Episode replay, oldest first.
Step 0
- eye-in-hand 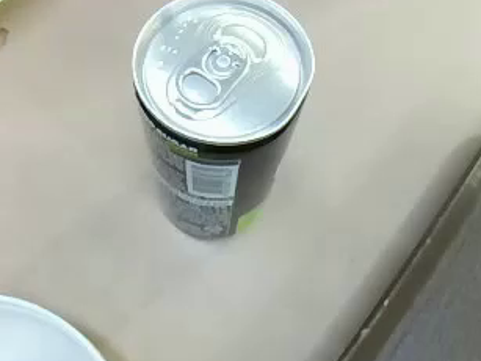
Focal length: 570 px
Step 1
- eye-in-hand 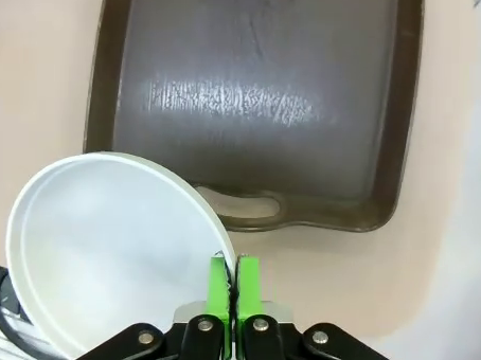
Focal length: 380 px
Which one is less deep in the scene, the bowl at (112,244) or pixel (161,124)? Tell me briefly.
The bowl at (112,244) sits closer.
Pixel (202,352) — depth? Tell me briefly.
The depth is 91 millimeters.
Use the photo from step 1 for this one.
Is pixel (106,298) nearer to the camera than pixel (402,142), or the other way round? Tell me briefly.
Pixel (106,298) is nearer the lens.
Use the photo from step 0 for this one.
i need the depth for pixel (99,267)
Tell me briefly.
Estimated at 250 millimeters.
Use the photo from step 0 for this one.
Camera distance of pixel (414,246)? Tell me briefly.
265 millimeters or so.
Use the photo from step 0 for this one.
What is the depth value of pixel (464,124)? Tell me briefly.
Depth: 289 millimeters.
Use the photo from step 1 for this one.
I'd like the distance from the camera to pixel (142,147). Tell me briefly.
Approximately 354 millimeters.
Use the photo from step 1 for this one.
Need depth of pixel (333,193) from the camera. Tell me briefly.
Maybe 347 millimeters.
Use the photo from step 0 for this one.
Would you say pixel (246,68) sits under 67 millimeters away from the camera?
no
